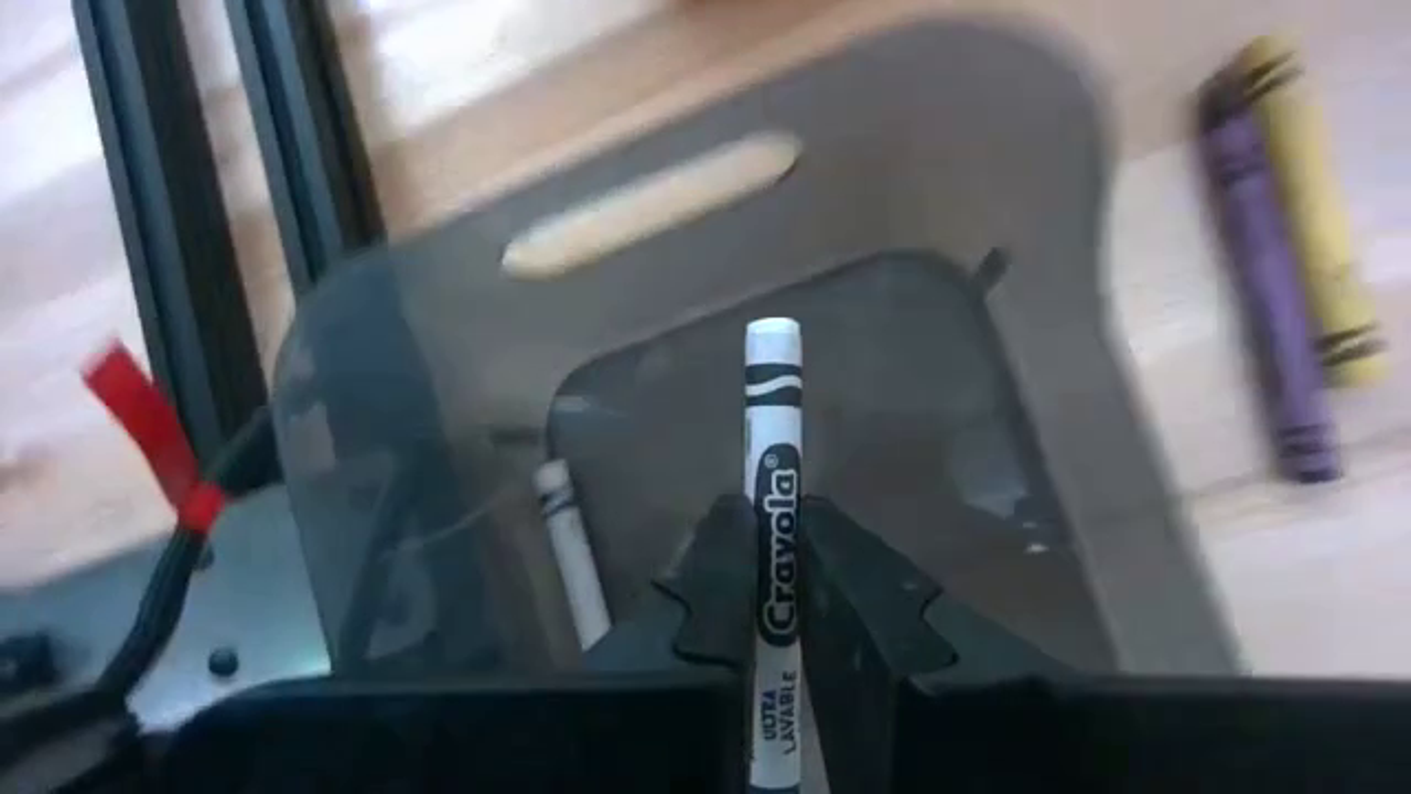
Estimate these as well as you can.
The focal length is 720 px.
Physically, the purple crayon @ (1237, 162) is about 9.3 centimeters in length.
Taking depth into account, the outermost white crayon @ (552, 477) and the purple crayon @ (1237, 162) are 17.9 centimeters apart.
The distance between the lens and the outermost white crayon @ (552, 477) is 19.1 centimeters.
